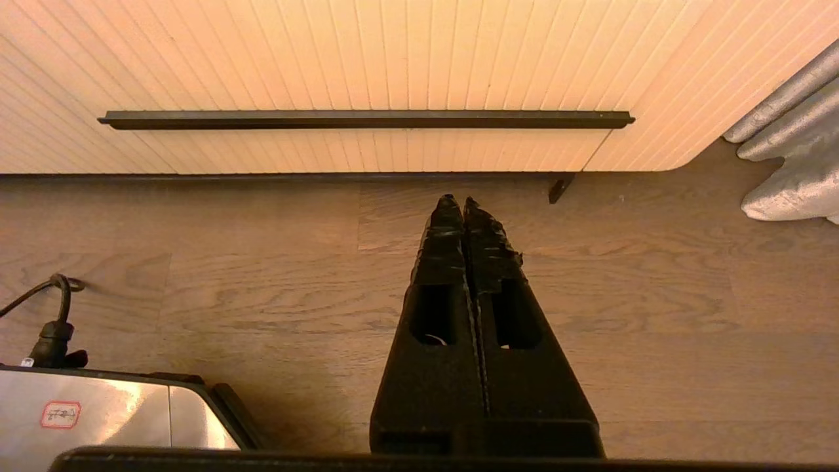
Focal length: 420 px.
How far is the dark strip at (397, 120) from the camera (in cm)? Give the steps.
True size ~ 59.6 cm
Endpoints: (97, 120), (635, 120)
Apparent size = 635 - 97 = 538 px
Depth = focal length * true size / apparent size = 420 * 59.6 / 538 = 46.5 cm
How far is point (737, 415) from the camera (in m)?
0.585
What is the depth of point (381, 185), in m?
0.749
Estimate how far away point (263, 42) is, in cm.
37.7
